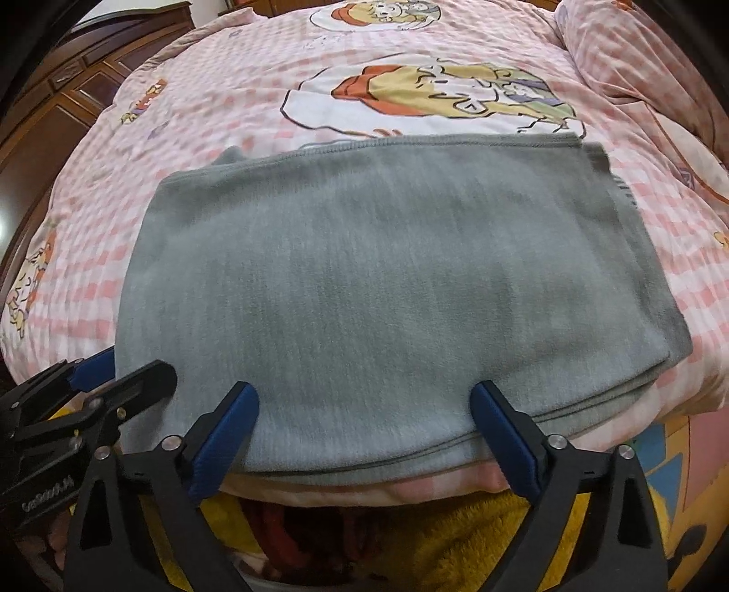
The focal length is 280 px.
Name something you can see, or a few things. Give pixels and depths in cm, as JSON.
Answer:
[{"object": "yellow fuzzy fabric", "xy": [456, 538], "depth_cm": 11.8}, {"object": "pink checked bedcover", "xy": [219, 91], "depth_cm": 30.9}]

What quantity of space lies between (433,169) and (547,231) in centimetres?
6.5

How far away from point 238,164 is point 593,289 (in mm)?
214

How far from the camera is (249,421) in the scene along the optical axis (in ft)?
0.318

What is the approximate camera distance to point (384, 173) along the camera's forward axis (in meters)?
0.133

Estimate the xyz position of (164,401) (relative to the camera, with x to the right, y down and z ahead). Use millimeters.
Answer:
(-104, 49, 111)

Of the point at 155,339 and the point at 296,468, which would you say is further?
the point at 155,339

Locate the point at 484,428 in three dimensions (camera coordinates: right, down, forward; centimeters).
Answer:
(4.2, 4.4, 8.8)

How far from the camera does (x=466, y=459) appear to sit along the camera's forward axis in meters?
0.094

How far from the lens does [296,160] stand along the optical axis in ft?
0.476

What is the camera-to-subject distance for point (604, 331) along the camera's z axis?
3.51 inches

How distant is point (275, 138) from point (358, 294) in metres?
0.175

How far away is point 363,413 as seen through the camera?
101 millimetres

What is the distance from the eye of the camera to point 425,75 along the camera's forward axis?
24.2 cm

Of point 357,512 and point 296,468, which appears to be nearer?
point 296,468

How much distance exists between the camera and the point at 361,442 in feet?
0.321

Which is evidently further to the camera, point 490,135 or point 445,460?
point 490,135

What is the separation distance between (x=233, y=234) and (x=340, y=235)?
64 millimetres
